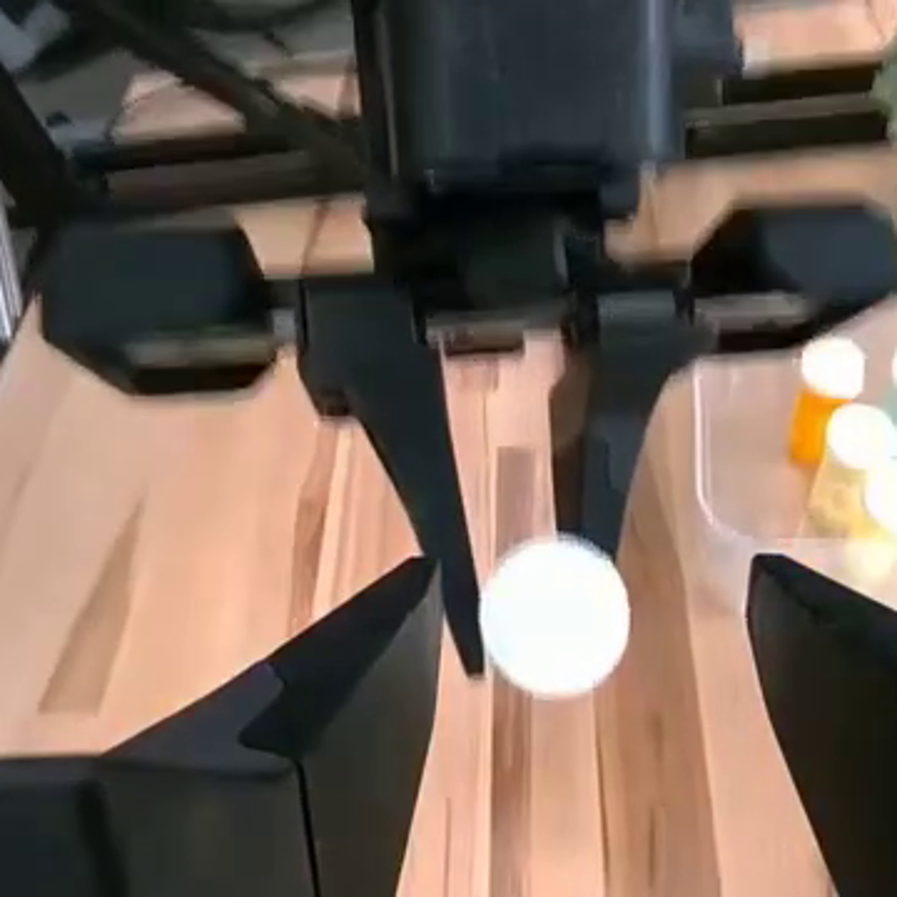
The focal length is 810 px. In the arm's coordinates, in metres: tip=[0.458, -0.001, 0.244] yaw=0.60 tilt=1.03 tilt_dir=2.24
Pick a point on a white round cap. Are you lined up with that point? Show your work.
White round cap: at (554, 601)
Going straight down, the gripper lands at: (633, 894)
Error right in the picture ≈ -0.010 m
Error up in the picture ≈ 0.014 m
Picture right, in the arm's axes = (cos(yaw), sin(yaw)) = (cos(0.60), sin(0.60)) = (0.825, 0.565)
Picture up, in the arm's axes = (-sin(yaw), cos(yaw)) = (-0.565, 0.825)
Move = error right * picture right + error up * picture up = -0.010 * (0.825, 0.565) + 0.014 * (-0.565, 0.825) = (-0.016, 0.006) m
Goal = tip + move = (0.458, -0.001) + (-0.016, 0.006) = (0.442, 0.005) m
Distance to move = sqrt((-0.016)^2 + 0.006^2) = 0.017 m
Lined up (within 0.02 m)? 0.017 < 0.02, so yes
